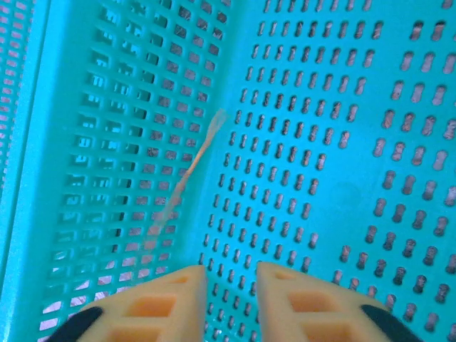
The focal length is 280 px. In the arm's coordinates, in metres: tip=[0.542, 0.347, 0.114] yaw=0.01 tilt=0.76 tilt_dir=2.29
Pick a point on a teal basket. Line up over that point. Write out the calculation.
Teal basket: pixel (325, 178)
Where the gripper would land: (305, 243)
Gap right in the picture ≈ 0.013 m
Gap up in the picture ≈ 0.038 m
Picture right, in the arm's axes = (cos(yaw), sin(yaw)) = (cos(0.01), sin(0.01)) = (1.000, 0.010)
Picture up, in the arm's axes = (-sin(yaw), cos(yaw)) = (-0.010, 1.000)
Move = gap right × picture right + gap up × picture up = 0.013 × (1.000, 0.010) + 0.038 × (-0.010, 1.000) = (0.013, 0.038) m
New position = tip + move = (0.542, 0.347) + (0.013, 0.038) = (0.555, 0.385) m
Length of the move = √(0.013² + 0.038²) = 0.040 m
Lined up before the move (within 0.02 m)? 0.040 ≥ 0.02, so no
